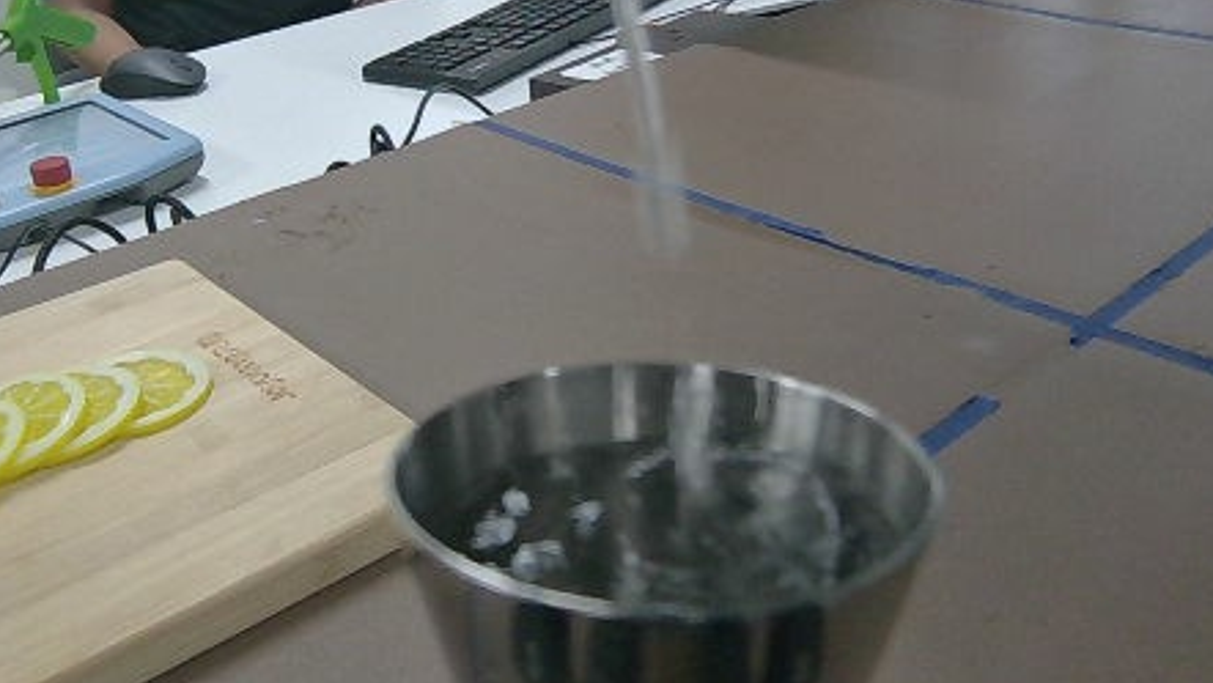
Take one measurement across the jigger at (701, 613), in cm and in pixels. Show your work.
Actual size ≈ 3.9 cm
Opposite edges: (432, 613), (898, 613)
Apparent size = 898 - 432 = 466 px
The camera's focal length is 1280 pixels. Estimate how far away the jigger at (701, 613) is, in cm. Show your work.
Depth = focal length · actual size / apparent size = 1280 · 3.9 / 466 = 10.7 cm
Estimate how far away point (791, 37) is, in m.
0.908
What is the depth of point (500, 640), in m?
0.103
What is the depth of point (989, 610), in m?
0.363
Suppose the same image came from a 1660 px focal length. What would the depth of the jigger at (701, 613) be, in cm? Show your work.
Depth = focal length · actual size / apparent size = 1660 · 3.9 / 466 = 13.9 cm
